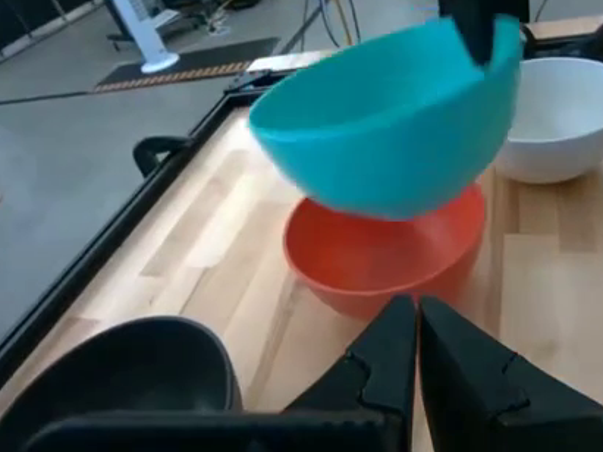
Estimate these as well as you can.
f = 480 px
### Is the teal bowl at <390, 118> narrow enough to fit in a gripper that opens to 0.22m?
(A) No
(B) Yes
(B) Yes

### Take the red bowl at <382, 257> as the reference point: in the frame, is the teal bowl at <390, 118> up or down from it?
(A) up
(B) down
(A) up

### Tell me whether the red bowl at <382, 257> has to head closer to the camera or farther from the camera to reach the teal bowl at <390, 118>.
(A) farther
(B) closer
(B) closer

